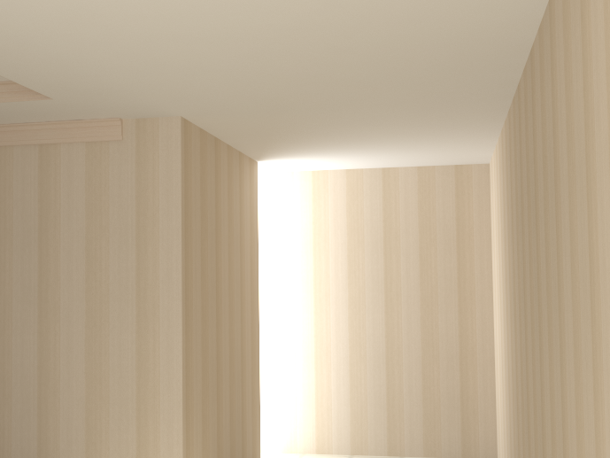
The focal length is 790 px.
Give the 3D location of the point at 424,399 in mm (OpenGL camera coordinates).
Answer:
(1023, -1464, -6724)

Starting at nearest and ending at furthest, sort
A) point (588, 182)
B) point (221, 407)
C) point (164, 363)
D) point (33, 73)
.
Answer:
1. point (588, 182)
2. point (33, 73)
3. point (164, 363)
4. point (221, 407)

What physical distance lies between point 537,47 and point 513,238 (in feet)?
5.10

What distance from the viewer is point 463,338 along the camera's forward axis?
22.0ft

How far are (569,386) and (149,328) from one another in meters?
2.71

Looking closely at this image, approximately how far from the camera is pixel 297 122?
485cm

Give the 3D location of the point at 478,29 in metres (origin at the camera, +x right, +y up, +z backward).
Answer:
(0.68, 0.78, -3.08)

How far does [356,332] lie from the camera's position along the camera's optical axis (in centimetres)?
686

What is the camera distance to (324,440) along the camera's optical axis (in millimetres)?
6854

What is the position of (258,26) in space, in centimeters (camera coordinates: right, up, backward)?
(-18, 77, -299)

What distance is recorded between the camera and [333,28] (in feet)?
9.96

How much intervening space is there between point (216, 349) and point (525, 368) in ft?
6.89

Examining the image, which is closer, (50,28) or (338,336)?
(50,28)

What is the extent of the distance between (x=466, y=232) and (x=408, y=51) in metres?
3.59

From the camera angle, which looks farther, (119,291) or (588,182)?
(119,291)

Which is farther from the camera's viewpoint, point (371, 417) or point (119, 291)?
point (371, 417)

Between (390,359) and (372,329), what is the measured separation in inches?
11.7

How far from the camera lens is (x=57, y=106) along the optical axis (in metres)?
4.30

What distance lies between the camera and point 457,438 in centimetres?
665

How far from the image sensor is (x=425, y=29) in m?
3.07

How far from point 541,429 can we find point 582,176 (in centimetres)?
151

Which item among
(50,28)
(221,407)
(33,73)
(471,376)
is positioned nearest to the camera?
(50,28)

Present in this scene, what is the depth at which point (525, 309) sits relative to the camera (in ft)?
12.7
